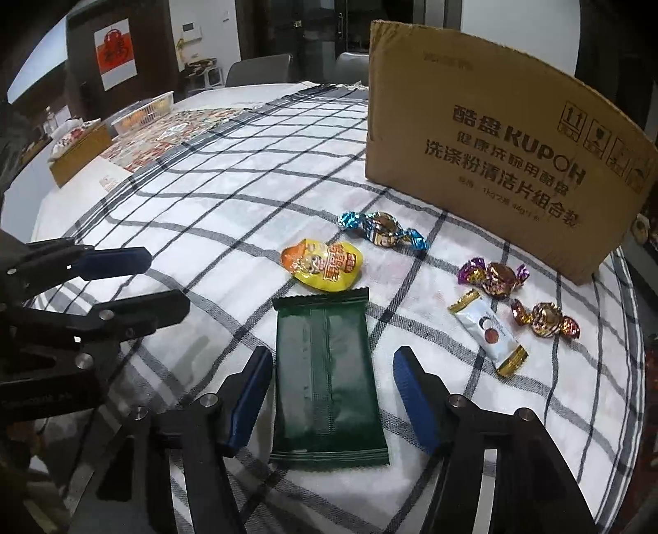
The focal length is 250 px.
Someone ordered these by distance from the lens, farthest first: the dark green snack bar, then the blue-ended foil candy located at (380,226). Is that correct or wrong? wrong
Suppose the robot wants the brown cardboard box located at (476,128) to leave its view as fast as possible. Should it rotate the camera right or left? left
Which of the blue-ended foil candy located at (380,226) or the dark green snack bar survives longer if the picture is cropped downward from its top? the dark green snack bar
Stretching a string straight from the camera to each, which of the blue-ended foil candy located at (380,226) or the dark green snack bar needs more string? the blue-ended foil candy
